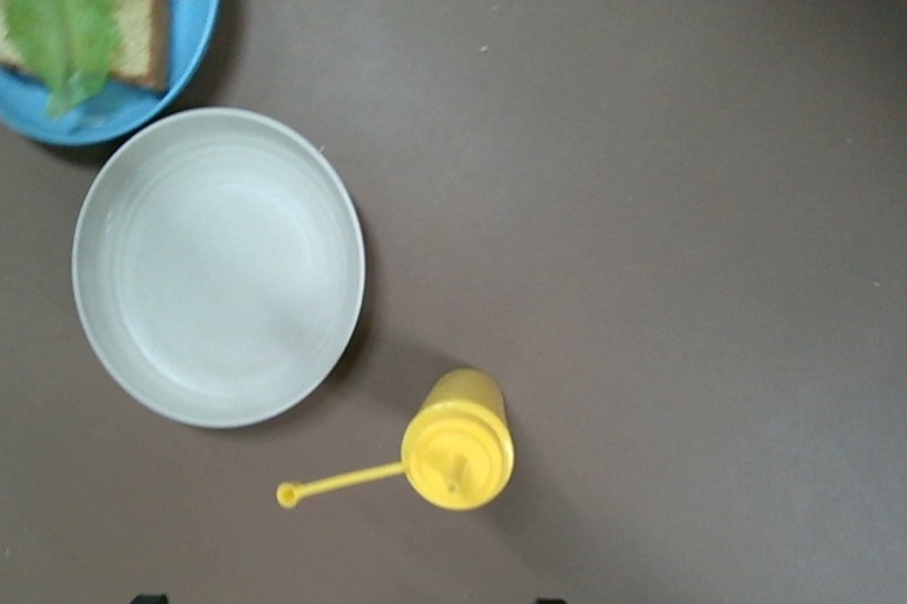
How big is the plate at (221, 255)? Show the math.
True size ≈ 19.9 cm
Opposite edges: (218, 108), (218, 426)
Size in the image = 426 - 108 = 318 px
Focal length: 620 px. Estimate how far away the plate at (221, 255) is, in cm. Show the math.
Depth = focal length × true size / size in the image = 620 × 19.9 / 318 = 38.8 cm
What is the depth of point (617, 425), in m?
0.381
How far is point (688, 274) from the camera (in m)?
0.367
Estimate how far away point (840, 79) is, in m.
0.342
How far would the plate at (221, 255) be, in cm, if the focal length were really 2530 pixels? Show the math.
Depth = focal length × true size / size in the image = 2530 × 19.9 / 318 = 158.3 cm
